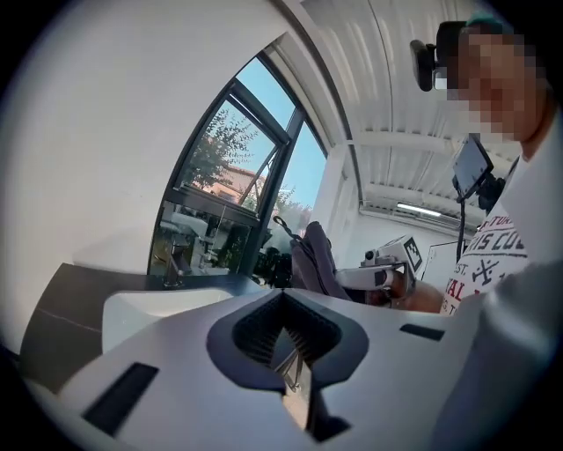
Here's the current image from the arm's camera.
Pixel (282, 164) or pixel (387, 286), farther from camera?
A. pixel (387, 286)
B. pixel (282, 164)
B
Camera-to-pixel (255, 156) range?
A. 87.6 inches
B. 182.9 inches
C. 20.1 inches
D. 41.9 inches
D
Which is further off, pixel (208, 251) or pixel (280, 247)?
A. pixel (280, 247)
B. pixel (208, 251)
A
Give me the range from the camera to pixel (256, 157).
A. 42.4 inches
B. 29.1 inches
C. 61.6 inches
A
Let me check the distance from pixel (256, 157) to pixel (282, 164).
A. 5.2 inches
B. 10.2 inches
B
